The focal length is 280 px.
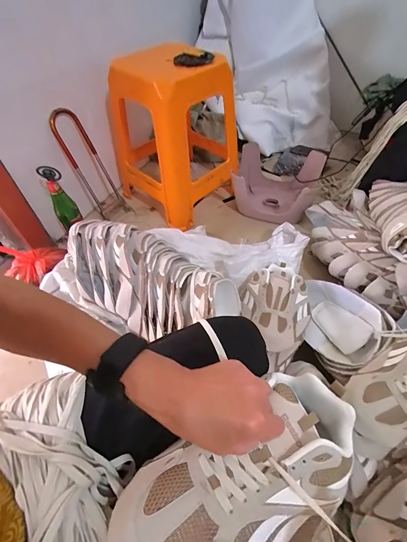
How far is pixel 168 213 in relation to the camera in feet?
3.091

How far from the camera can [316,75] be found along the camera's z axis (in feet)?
3.934

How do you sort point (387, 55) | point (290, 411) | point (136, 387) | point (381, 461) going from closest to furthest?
point (136, 387) → point (290, 411) → point (381, 461) → point (387, 55)

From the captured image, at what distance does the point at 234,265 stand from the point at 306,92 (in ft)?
3.281

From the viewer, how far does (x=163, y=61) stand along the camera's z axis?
832mm

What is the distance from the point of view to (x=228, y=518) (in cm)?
25.4

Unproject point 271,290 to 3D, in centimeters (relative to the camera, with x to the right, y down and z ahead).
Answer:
(16.0, 4.6, 66.6)

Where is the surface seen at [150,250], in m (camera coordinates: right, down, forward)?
(-0.126, -0.049, 0.666)

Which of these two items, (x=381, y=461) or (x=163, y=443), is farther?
(x=381, y=461)

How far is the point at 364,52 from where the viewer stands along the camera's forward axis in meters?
1.320

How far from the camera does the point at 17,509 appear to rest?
257 millimetres

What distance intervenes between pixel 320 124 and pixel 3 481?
58.95 inches

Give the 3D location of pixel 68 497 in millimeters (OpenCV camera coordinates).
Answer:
(-127, 213, 264)

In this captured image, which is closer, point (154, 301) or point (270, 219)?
point (154, 301)

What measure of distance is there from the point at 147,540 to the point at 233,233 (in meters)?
0.903

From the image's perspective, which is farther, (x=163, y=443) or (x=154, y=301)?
(x=154, y=301)

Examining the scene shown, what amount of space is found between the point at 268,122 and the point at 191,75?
1.948ft

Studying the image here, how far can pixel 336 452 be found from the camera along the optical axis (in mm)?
273

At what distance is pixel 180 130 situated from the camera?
0.818 metres

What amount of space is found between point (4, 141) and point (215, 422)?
79.4 cm

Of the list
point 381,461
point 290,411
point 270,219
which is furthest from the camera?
point 270,219

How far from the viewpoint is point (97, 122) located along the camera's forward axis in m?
0.976

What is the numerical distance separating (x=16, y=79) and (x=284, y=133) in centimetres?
108.5
